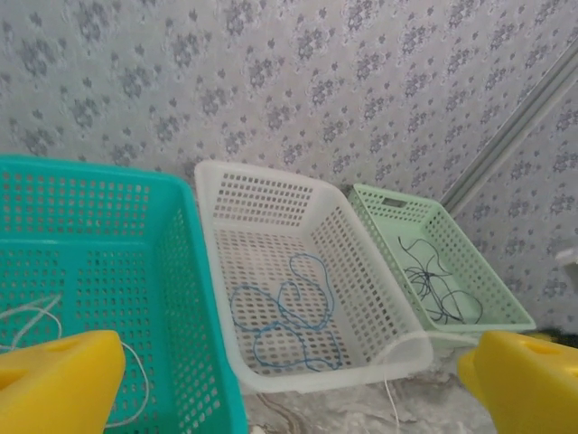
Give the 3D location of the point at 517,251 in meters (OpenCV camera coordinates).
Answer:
(0.501, 0.077, 0.787)

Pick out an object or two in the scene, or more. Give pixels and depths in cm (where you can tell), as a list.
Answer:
- green basket (506,298): 65.9 cm
- blue cable (284,316)
- black cable (438,288)

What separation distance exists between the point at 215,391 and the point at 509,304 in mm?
580

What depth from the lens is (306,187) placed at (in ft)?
2.03

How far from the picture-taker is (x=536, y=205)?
76.0cm

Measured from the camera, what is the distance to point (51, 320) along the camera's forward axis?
14.74 inches

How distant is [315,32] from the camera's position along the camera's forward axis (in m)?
0.54

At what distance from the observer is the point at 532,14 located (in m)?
0.63

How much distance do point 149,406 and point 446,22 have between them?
0.69 m

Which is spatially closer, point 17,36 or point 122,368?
point 122,368

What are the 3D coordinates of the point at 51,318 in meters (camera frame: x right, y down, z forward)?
(-0.260, 0.109, 0.376)

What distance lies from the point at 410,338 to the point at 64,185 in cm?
46.4

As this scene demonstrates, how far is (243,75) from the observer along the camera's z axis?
54.7 centimetres

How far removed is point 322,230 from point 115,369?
546 mm

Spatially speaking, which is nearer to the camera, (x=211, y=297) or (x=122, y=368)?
(x=122, y=368)

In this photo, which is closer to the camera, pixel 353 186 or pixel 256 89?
pixel 256 89

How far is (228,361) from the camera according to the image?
31.3cm

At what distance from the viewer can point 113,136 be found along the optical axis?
0.55 metres
